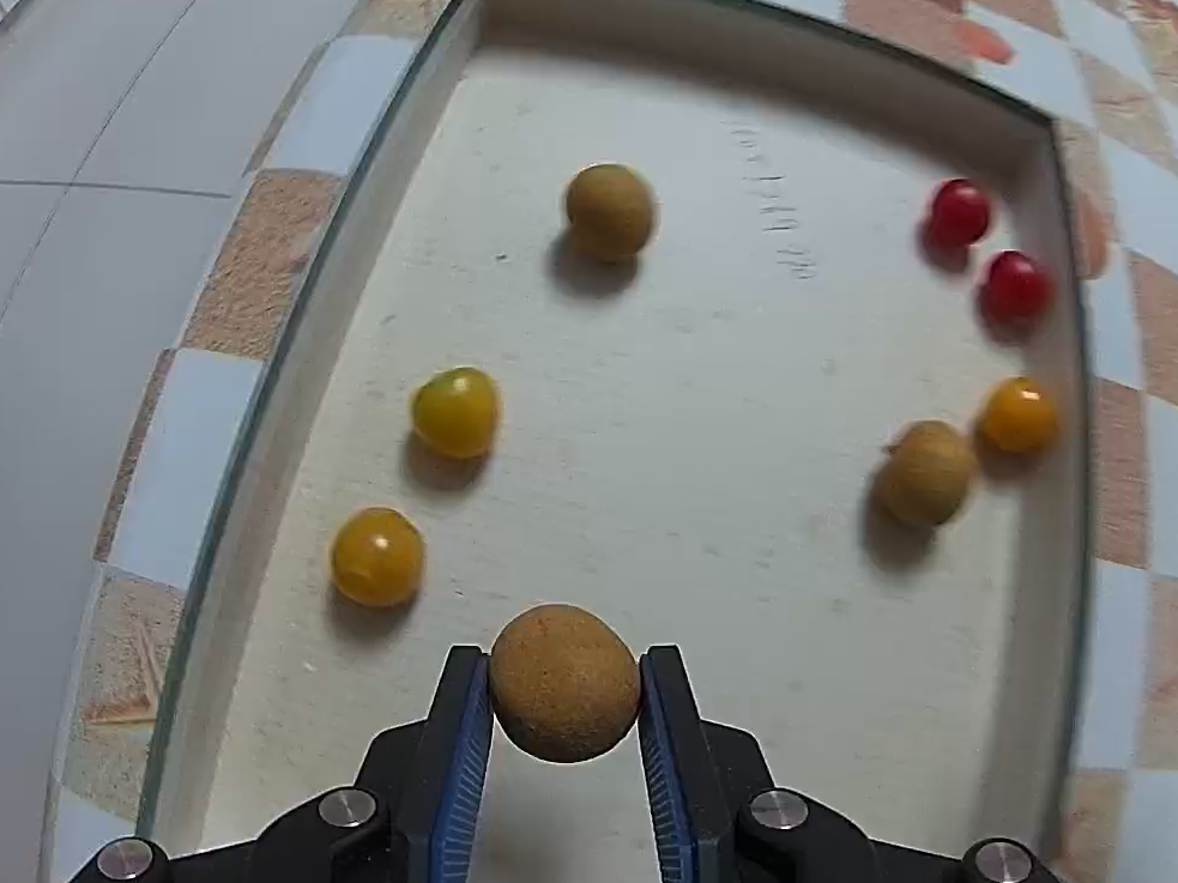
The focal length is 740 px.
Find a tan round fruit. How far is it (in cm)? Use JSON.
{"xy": [561, 667], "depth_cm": 11.1}
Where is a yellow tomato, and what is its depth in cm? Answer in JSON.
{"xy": [454, 409], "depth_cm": 17.2}
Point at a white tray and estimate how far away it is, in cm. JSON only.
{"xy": [701, 413], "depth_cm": 19.3}
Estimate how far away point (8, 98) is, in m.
0.930
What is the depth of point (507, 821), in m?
0.165
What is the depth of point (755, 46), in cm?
21.8
